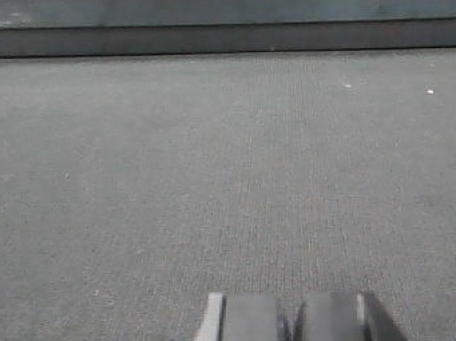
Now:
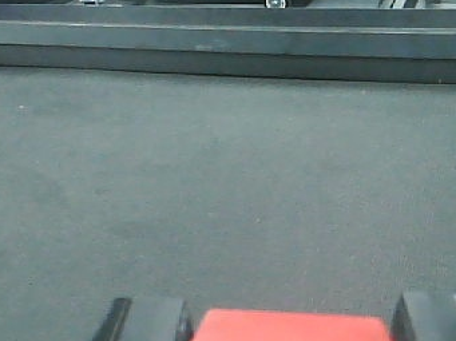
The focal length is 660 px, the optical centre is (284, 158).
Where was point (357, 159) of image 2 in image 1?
[188, 114]
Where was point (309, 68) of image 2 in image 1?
[129, 43]
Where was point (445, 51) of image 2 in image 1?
[275, 15]
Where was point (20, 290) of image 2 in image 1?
out of view
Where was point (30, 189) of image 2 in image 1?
out of view
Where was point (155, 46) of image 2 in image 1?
out of view
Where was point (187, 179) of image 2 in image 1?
out of view
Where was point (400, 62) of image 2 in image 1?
[229, 29]
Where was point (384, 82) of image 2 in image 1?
[214, 53]
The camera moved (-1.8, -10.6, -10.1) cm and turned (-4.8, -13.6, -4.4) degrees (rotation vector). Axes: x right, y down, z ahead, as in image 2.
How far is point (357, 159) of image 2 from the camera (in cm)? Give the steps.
Same point in image 1: (188, 114)
Lens distortion: small
With the camera's turn undone = (188, 114) rotated by (4.8, 13.6, 4.4) degrees = (351, 57)
Parallax in y = 57 - 159 = -102 px
Pixels from centre = 57 - 158 = -101 px
Depth = (focal length × move down - pixels from centre × move ahead) / parallax = (660 × (-10.6) - (-101) × (-10.1)) / (-102) = (-6996 - 1020.1) / (-102) = -8016.1 / (-102) = 78.6 cm
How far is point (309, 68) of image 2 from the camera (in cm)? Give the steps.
Same point in image 1: (129, 43)
Lens distortion: small
With the camera's turn undone = (129, 43) rotated by (4.8, 13.6, 4.4) degrees = (298, -17)
Parallax in y = -17 - 68 = -85 px
Pixels from centre = -17 - 158 = -175 px
Depth = (focal length × move down - pixels from centre × move ahead) / parallax = (660 × (-10.6) - (-175) × (-10.1)) / (-85) = (-6996 - 1767.5) / (-85) = -8763.5 / (-85) = 103.1 cm
